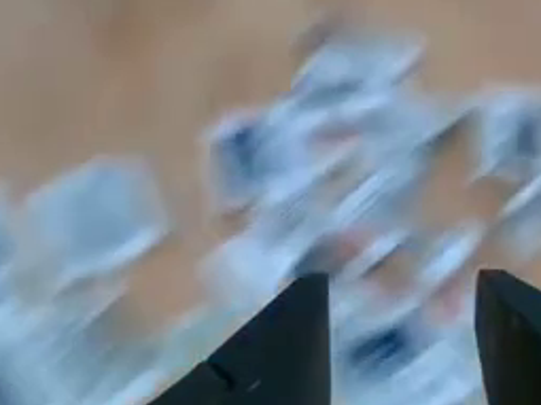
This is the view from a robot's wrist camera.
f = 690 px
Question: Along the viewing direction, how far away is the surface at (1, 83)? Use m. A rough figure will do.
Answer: It's 0.34 m away.

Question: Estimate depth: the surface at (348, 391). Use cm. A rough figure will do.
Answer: Close to 27 cm.

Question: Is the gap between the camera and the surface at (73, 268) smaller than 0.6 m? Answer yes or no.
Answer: Yes.

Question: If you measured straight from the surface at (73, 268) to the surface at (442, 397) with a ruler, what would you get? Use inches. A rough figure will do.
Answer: Around 6 in, point to point.

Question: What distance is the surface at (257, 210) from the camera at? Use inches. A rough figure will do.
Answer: It's roughly 12 in from the lens.

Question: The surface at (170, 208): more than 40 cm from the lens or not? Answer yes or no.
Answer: No.

